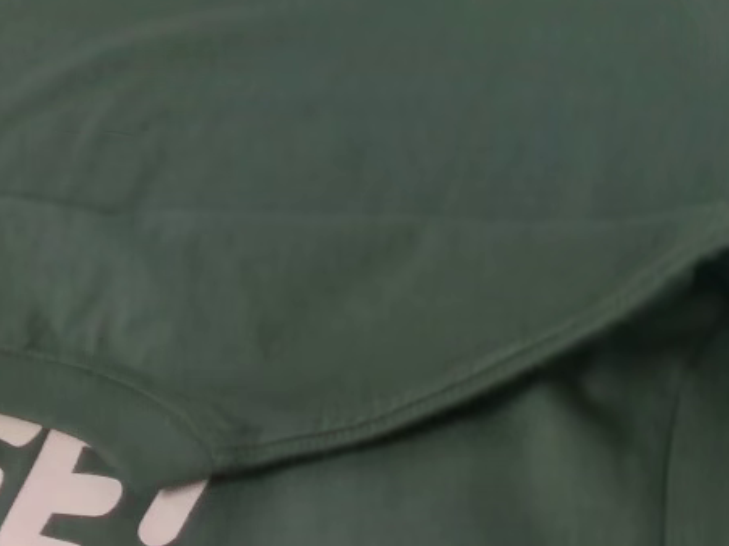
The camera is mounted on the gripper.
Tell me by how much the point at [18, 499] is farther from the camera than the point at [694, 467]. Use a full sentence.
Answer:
The point at [18, 499] sits deeper in the scene than the point at [694, 467], by 0.045 meters.
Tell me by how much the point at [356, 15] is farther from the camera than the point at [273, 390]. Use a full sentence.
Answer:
The point at [356, 15] sits deeper in the scene than the point at [273, 390], by 0.111 meters.
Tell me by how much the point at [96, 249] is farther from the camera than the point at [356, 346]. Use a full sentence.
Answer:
The point at [96, 249] sits deeper in the scene than the point at [356, 346], by 0.057 meters.
